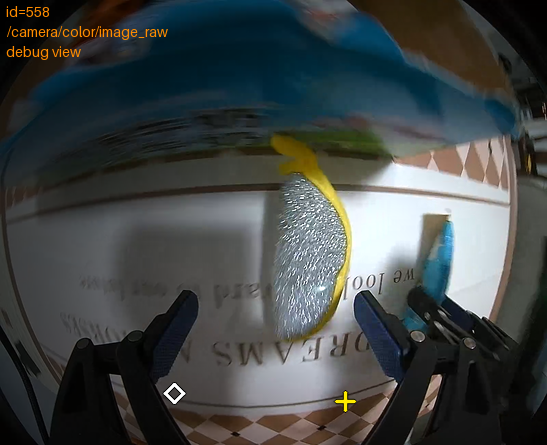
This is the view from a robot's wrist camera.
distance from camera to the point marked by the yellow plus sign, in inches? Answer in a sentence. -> Relative to the camera, the point marked by the yellow plus sign sits at a depth of 6.6 inches.
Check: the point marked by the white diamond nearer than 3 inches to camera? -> Nope
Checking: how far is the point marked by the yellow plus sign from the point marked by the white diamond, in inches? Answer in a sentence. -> The point marked by the white diamond lies at a distance from the point marked by the yellow plus sign of about 7.2 inches.
